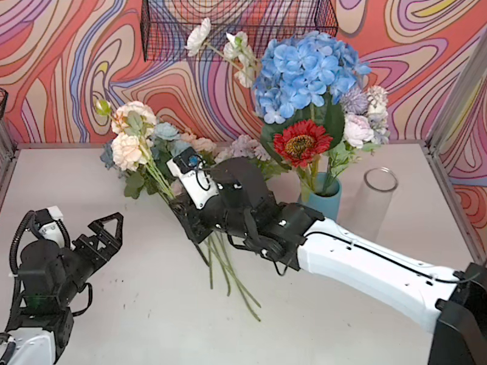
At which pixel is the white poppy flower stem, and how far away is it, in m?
(235, 51), 0.806 m
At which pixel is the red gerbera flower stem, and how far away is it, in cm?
(302, 144), 76.6 cm
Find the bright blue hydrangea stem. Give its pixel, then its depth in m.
(301, 69), 0.673 m
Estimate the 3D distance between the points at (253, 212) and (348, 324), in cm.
44.8
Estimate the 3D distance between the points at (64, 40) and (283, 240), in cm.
75.3
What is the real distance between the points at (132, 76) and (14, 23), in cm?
28.9
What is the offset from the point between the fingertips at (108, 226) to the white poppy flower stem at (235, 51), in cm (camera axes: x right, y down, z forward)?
24.1, -32.2, -5.1
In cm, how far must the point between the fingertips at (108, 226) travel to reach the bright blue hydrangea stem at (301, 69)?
45.5
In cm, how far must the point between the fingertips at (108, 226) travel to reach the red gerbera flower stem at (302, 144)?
39.4
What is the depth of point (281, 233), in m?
0.59
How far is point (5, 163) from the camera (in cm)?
125.3
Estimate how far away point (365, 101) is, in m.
0.83
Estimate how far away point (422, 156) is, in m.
1.23
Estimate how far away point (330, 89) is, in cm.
66.2
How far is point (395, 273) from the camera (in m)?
0.51
